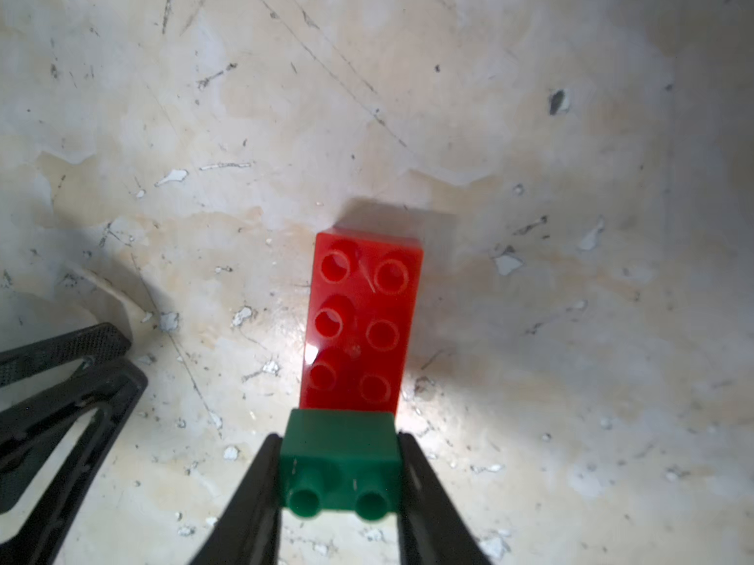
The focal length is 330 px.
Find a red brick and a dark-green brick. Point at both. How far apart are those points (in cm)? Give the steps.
Red brick: pixel (358, 324), depth ≈ 9.4 cm
Dark-green brick: pixel (339, 455), depth ≈ 7.9 cm
Gap across the image ≈ 2.8 cm
Depth gap = 9.4 - 7.9 = 1.5 cm
Total distance = sqrt(gap across the image^2 + depth gap^2) = sqrt(2.8^2 + 1.5^2) = 3.2 cm
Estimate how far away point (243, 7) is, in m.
0.11
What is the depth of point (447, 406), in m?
0.12
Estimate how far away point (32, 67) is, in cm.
12.9
